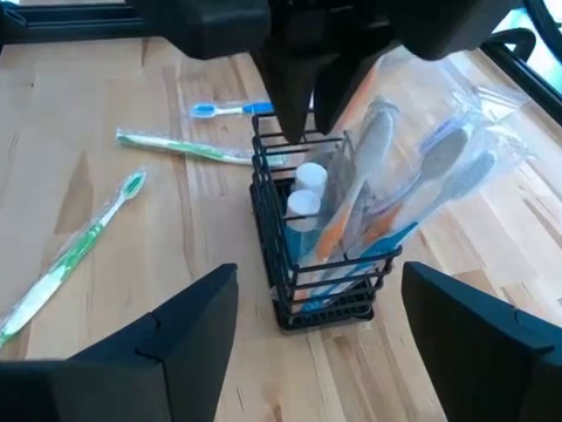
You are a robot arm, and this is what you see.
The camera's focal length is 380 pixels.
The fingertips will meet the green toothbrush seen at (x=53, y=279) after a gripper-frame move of 20.7 centimeters left, 10.7 centimeters down and 17.5 centimeters forward.
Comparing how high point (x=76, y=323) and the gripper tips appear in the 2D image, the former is lower.
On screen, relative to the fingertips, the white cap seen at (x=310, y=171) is higher.
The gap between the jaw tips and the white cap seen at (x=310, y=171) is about 17.3 centimeters.
